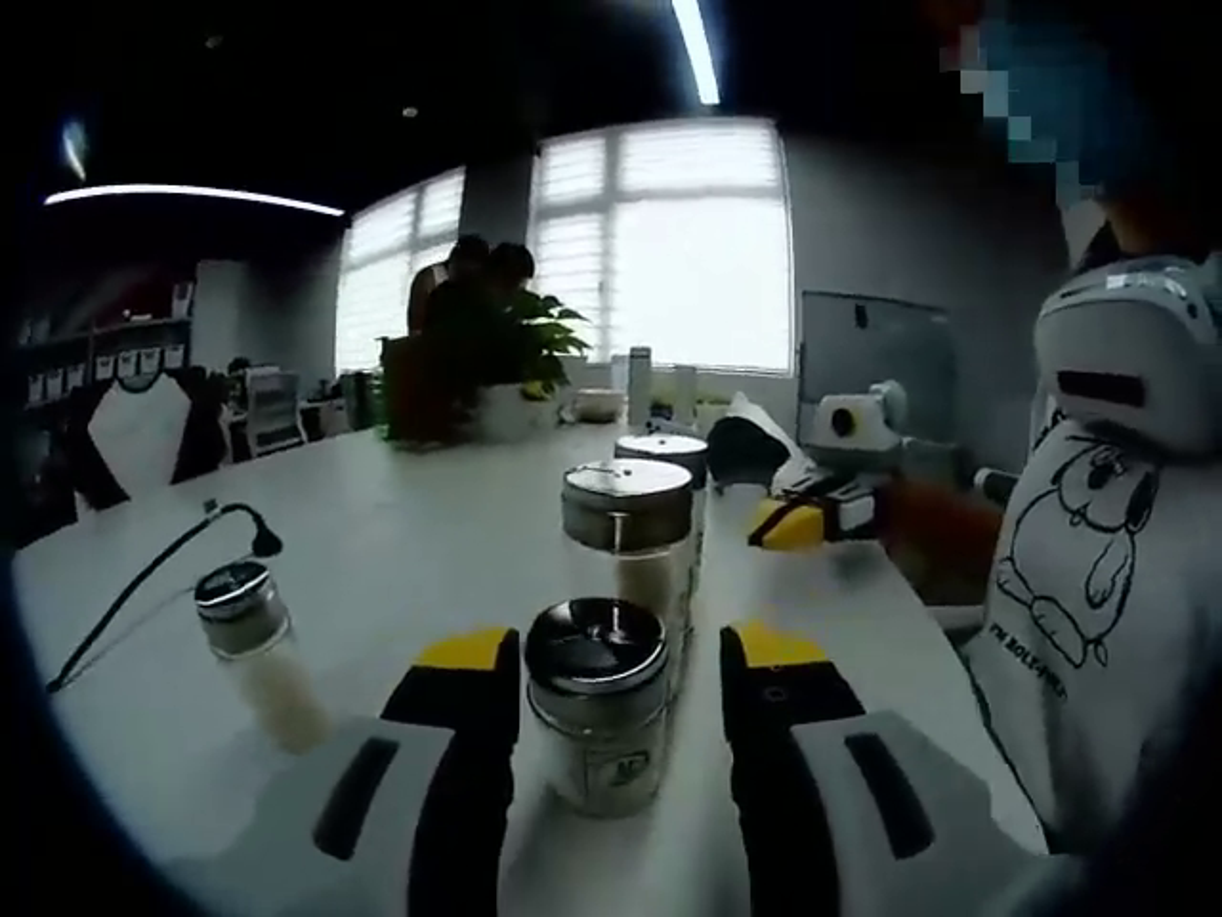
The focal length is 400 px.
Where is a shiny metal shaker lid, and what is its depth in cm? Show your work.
Position in the image: (621, 505)
Endpoints: (562, 505), (690, 505)
Span in pixels = 690 - 562 = 128 px
Physical span ≈ 5.1 cm
Depth = focal length * physical span / span in pixels = 400 * 5.1 / 128 = 15.9 cm
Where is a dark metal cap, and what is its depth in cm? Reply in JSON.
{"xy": [587, 644], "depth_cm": 11.3}
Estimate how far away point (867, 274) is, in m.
1.88
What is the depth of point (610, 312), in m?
2.46
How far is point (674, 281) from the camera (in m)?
2.30
